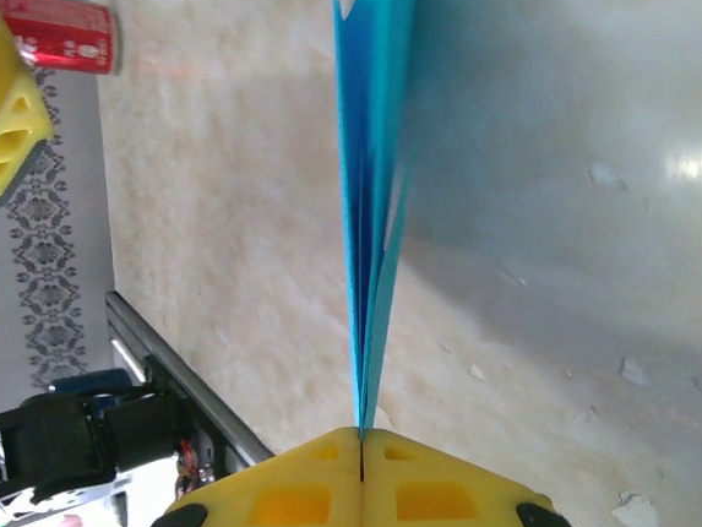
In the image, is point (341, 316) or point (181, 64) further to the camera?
point (181, 64)

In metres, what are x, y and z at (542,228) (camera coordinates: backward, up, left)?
(-0.147, 0.011, -0.059)

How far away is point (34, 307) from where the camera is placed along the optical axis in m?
0.648

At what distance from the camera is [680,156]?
0.116 meters

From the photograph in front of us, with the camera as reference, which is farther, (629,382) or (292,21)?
(292,21)

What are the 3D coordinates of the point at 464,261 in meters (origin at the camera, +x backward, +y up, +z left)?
(-0.173, 0.001, -0.041)

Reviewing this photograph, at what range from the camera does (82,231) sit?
660 mm

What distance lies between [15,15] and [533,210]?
490mm

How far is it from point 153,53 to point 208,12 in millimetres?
122

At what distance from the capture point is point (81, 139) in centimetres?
63.5

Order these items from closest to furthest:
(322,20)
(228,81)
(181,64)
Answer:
(322,20), (228,81), (181,64)

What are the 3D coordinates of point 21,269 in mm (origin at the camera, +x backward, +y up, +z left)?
(-628, -7, 430)

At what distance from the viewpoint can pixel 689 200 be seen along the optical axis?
11.5 cm

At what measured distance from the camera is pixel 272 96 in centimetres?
26.5

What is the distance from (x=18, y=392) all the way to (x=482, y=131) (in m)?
0.741

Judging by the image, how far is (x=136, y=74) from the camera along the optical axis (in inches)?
17.95

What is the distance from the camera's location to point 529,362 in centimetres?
15.7

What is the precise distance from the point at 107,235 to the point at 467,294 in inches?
25.19

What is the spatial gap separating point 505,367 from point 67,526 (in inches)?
33.03

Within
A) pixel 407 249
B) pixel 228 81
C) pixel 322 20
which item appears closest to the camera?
pixel 407 249

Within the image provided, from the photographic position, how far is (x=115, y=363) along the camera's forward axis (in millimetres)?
698

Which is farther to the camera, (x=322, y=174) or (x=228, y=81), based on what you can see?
(x=228, y=81)

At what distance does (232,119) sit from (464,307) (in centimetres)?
20.7
